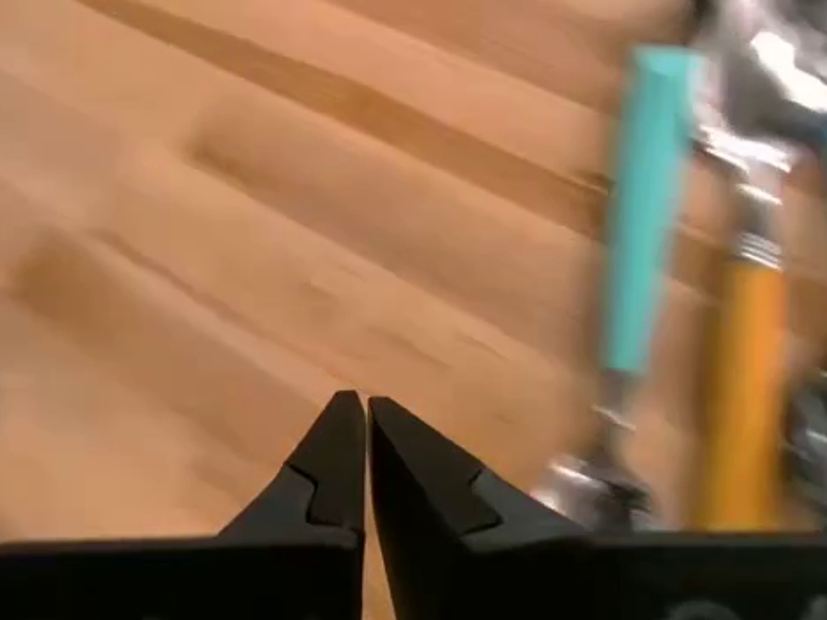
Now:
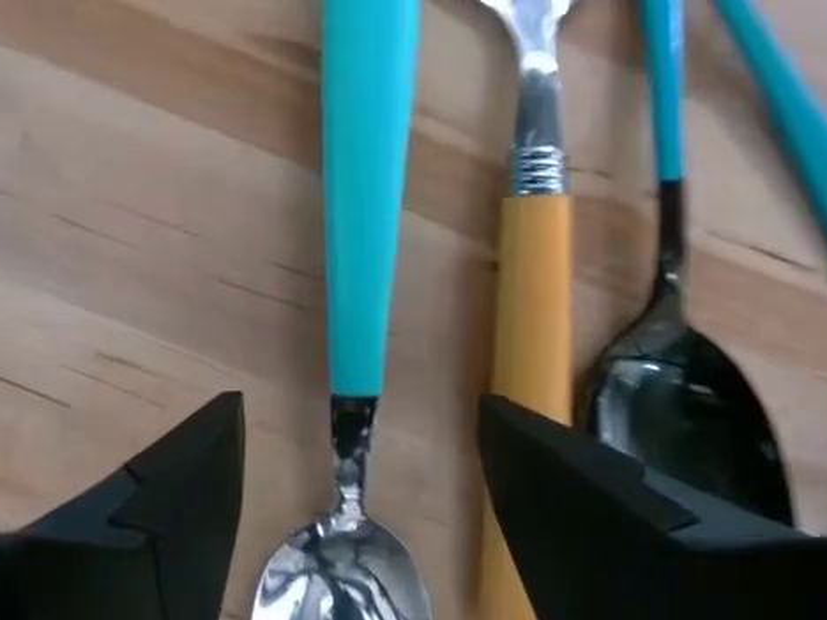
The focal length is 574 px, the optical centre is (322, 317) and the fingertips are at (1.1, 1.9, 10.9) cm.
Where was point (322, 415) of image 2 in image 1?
[591, 388]
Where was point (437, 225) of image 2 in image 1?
[679, 282]
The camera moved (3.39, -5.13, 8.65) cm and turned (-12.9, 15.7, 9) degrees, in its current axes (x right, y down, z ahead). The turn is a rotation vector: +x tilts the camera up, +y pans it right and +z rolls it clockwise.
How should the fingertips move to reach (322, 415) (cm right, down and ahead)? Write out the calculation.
Same point in image 1: (591, 388)
Lens distortion: small
Without the rotation = (591, 388) rotated by (12.9, -15.7, -9) degrees = (415, 230)
Disparity in y = 230 − 415 = -185 px
Pixels from centre = 230 − 317 = -87 px
Depth = (focal length × move down − pixels from centre × move ahead) / disparity = (574 × (-5.13) − (-87) × 8.65) / (-185) = (-2944.62 − (-752.55)) / (-185) = -2192.07 / (-185) = 11.8 cm
Right of the camera = (x − centre x) × depth / focal length = (322 − 322) × 11.8 / 574 = 0.0 cm
Down from the camera = (y − centre y) × depth / focal length = (415 − 317) × 11.8 / 574 = 2.0 cm
From the fingertips = (right, down, depth) − fingertips = (0.0, 2.0, 11.8) − (1.1, 1.9, 10.9) = (-1.1, 0.1, 0.9) cm
Would the fingertips close on that exact spot? maybe
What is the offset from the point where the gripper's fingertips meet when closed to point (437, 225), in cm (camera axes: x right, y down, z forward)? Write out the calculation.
Same point in image 1: (679, 282)
Lens distortion: small
Without the rotation = (679, 282) rotated by (12.9, -15.7, -9) degrees = (481, 119)
Disparity in y = 119 − 225 = -106 px
Pixels from centre = 119 − 317 = -198 px
Depth = (focal length × move down − pixels from centre × move ahead) / disparity = (574 × (-5.13) − (-198) × 8.65) / (-106) = (-2944.62 − (-1712.7)) / (-106) = -1231.92 / (-106) = 11.6 cm
Right of the camera = (x − centre x) × depth / focal length = (437 − 322) × 11.6 / 574 = 2.3 cm
Down from the camera = (y − centre y) × depth / focal length = (225 − 317) × 11.6 / 574 = -1.9 cm
From the fingertips = (right, down, depth) − fingertips = (2.3, -1.9, 11.6) − (1.1, 1.9, 10.9) = (1.2, -3.8, 0.7) cm
Would the fingertips close on that exact spot? no
